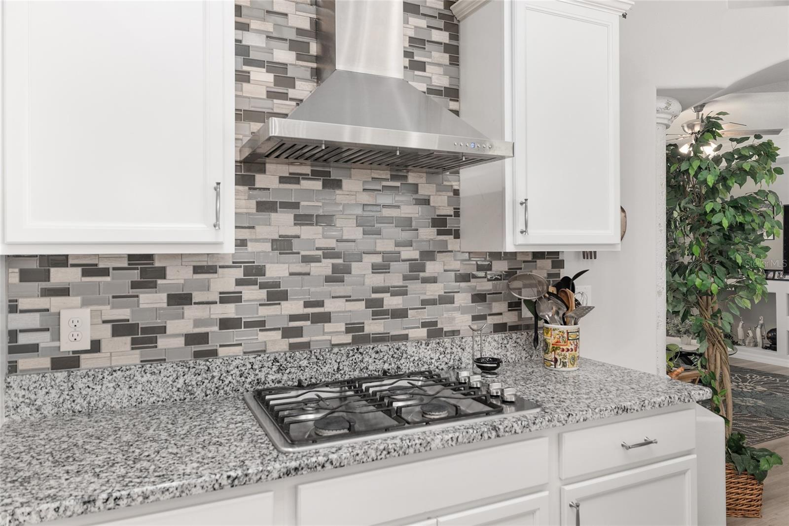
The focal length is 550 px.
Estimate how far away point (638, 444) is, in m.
1.64
